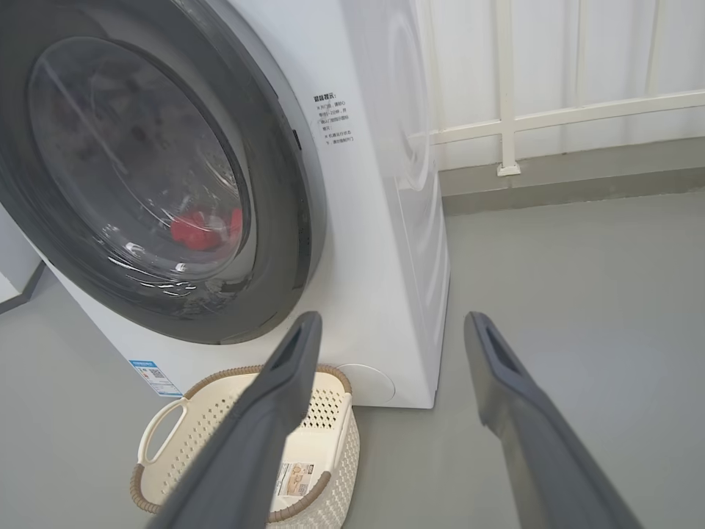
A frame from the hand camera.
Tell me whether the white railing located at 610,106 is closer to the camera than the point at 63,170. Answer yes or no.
no
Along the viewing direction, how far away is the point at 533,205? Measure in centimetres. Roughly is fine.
103 centimetres
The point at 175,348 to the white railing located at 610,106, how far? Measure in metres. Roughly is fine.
1.20 metres
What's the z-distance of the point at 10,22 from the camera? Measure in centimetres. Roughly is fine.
35 centimetres
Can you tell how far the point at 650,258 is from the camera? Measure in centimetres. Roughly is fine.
73 centimetres
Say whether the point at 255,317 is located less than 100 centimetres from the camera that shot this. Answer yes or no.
yes
